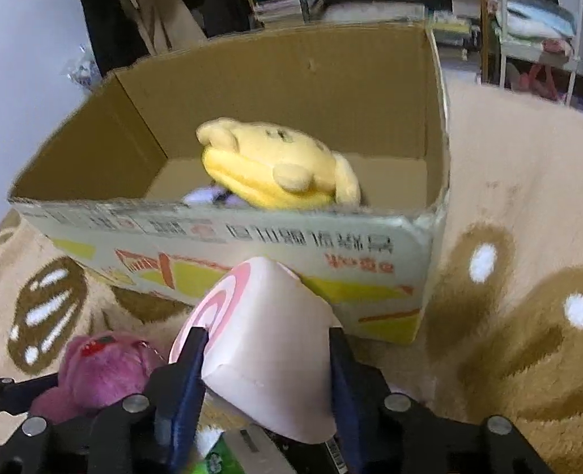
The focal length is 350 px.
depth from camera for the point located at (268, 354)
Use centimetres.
9.8 cm

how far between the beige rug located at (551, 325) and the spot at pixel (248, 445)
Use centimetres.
17.5 cm

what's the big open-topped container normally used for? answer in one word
storage

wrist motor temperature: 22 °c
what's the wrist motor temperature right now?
the wrist motor is at 22 °c.

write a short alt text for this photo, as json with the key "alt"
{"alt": "a black gripper around a pale object in front of an open box on spotted beige fabric"}

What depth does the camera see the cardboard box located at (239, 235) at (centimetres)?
12.1 cm

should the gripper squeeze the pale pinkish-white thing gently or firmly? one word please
gently

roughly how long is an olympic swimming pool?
an olympic swimming pool is 50 metres long.

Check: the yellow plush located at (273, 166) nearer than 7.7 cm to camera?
no

